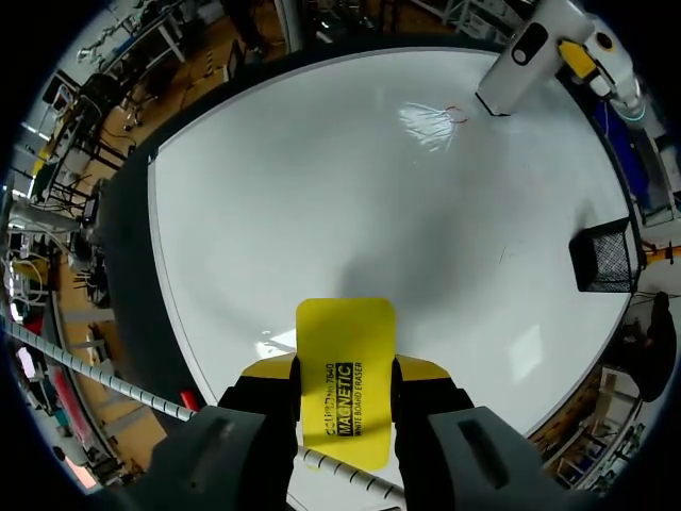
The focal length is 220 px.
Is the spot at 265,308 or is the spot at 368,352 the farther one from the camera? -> the spot at 265,308
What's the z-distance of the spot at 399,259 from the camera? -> 18.6 centimetres
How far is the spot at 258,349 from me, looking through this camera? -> 18.1 centimetres
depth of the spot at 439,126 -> 19.8 centimetres
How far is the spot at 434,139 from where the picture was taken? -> 19.6 centimetres
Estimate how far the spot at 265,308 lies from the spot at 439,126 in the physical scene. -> 25.6 centimetres
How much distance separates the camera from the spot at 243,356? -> 18.1 centimetres
